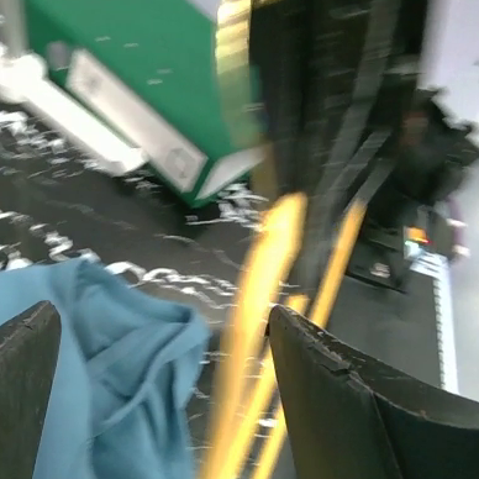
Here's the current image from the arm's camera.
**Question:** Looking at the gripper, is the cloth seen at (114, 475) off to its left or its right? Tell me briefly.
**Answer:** From what I can see, left.

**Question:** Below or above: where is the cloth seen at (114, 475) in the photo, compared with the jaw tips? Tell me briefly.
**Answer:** In the photo, the cloth seen at (114, 475) is below the jaw tips.

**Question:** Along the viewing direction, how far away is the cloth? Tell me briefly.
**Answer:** It's roughly 336 mm from the lens.

